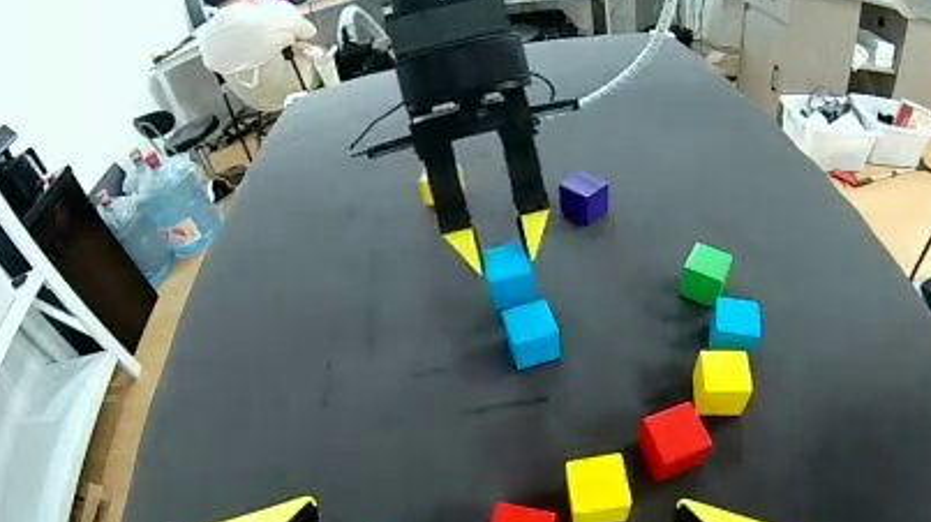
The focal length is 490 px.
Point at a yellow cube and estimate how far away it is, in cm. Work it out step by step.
Position in the image: (597, 479)
Edge pixels: (569, 496), (629, 486)
Apparent span = √((629 − 569)² + (496 − 486)²) = 61 px
Physical span ≈ 3.1 cm
Depth = focal length × physical span / apparent span = 490 × 3.1 / 61 = 24.9 cm
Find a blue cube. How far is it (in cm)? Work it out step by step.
Position in the image: (530, 324)
Edge pixels: (525, 306), (541, 364)
Apparent span = √((541 − 525)² + (364 − 306)²) = 60 px
Physical span ≈ 3.9 cm
Depth = focal length × physical span / apparent span = 490 × 3.9 / 60 = 31.9 cm
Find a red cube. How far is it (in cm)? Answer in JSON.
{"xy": [673, 435], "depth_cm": 24.7}
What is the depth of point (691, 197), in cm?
41.5
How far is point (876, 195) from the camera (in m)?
1.491
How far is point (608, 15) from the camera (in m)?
2.377
